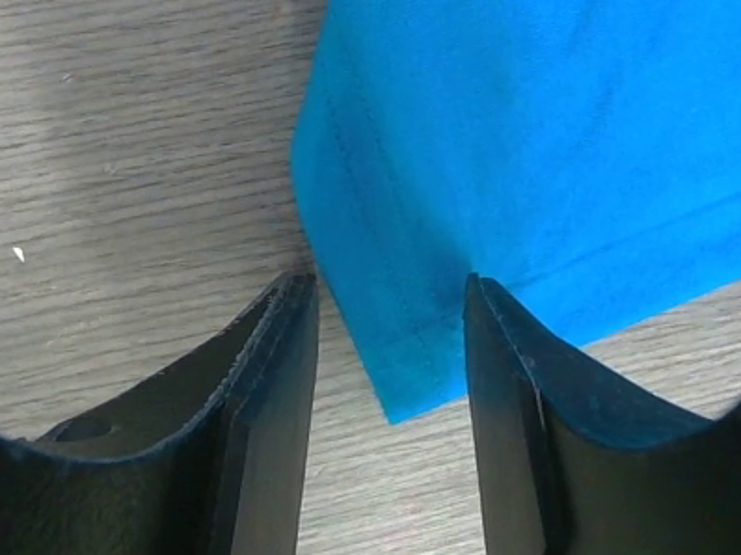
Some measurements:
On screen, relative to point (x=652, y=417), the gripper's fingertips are higher.
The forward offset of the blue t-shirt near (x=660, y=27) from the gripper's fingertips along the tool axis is 3.5 centimetres.
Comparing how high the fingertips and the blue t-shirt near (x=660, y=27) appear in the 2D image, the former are lower.
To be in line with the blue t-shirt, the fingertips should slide 5.3 centimetres right.
